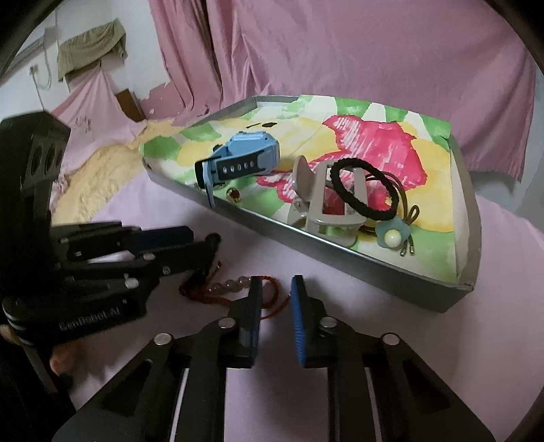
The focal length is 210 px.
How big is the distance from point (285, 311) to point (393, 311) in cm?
6.8

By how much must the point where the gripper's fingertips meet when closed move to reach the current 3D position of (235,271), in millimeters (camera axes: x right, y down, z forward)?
(-28, -7, 13)

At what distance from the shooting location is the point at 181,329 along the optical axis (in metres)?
0.118

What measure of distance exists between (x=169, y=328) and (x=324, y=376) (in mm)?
104

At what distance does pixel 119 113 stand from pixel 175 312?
2.481 metres

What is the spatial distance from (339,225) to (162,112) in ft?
7.548

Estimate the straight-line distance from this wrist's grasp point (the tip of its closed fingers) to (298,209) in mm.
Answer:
54

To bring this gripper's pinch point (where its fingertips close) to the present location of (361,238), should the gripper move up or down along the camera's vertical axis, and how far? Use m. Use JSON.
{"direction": "up", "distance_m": 0.030}

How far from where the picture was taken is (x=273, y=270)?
0.455 feet

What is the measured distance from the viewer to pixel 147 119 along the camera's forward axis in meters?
1.846

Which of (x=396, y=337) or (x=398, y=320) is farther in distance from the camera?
(x=398, y=320)

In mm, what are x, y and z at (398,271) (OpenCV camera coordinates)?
(62, 21, 88)

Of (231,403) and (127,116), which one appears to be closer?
(231,403)

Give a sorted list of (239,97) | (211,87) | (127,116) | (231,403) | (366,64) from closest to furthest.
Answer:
(231,403) < (366,64) < (239,97) < (211,87) < (127,116)

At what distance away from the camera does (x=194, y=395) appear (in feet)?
0.122

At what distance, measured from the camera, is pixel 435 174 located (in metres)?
0.172

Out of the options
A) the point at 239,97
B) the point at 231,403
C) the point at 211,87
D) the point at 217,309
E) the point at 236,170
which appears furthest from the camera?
the point at 211,87

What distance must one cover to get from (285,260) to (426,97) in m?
0.901

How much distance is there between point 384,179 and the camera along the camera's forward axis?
13.6cm

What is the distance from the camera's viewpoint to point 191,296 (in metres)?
0.131

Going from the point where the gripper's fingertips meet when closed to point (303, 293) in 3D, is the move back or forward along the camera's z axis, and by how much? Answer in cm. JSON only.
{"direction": "back", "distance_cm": 2.9}

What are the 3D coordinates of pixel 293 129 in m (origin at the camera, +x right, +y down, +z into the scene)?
(0.028, -0.141, 0.272)

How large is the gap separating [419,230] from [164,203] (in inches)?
9.75

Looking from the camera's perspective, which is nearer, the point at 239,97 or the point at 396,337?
the point at 396,337

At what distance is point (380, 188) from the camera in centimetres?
17.1

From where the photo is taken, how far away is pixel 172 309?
0.421 ft

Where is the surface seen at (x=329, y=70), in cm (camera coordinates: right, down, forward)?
(23.1, -65.1, 65.6)
